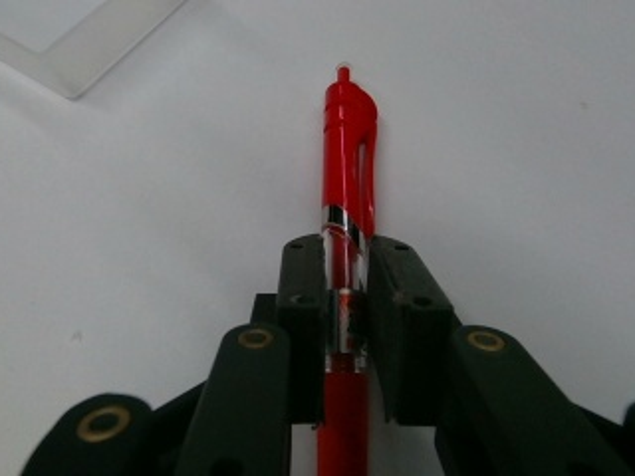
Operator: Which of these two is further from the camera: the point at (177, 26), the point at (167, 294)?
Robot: the point at (177, 26)
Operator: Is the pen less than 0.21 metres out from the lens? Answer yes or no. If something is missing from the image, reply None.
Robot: yes
